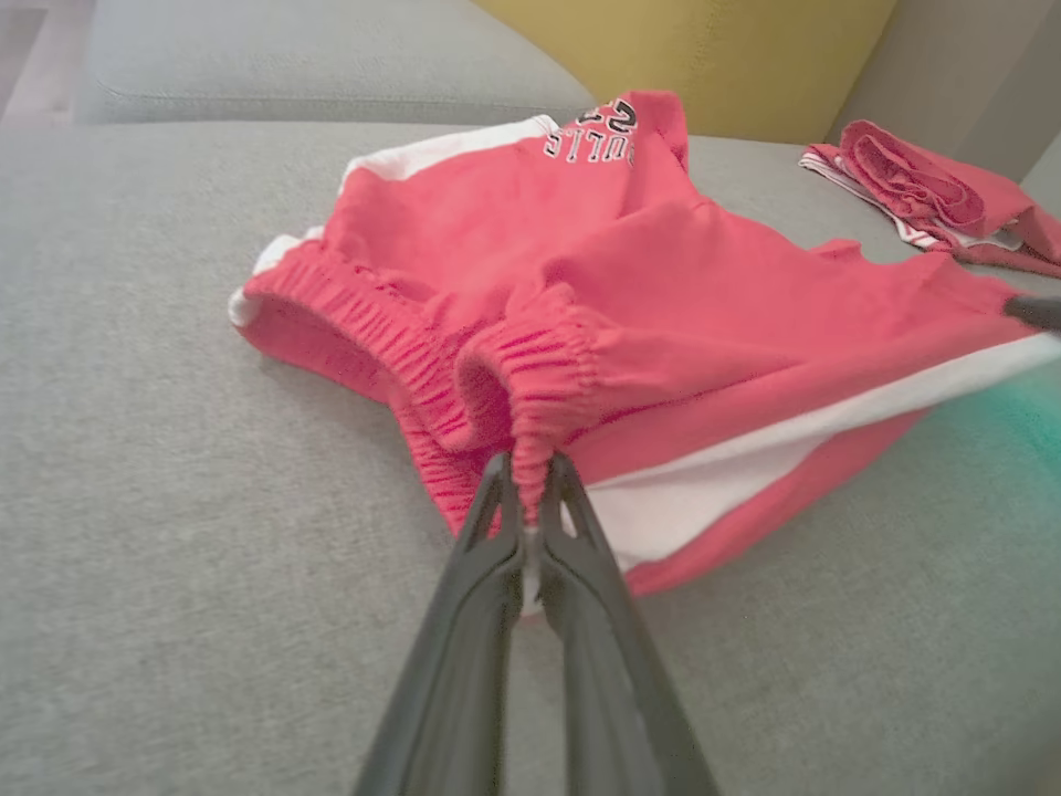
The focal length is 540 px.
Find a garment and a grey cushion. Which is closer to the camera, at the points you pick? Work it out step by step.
Garment: at (963, 211), depth ≈ 37.4 cm
Grey cushion: at (191, 59), depth ≈ 47.6 cm
Depths: 37.4 < 47.6
Closer: garment
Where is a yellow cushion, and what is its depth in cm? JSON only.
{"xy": [762, 59], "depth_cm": 61.3}
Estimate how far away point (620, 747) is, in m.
0.056
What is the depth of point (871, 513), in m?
0.209
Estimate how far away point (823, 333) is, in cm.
25.5
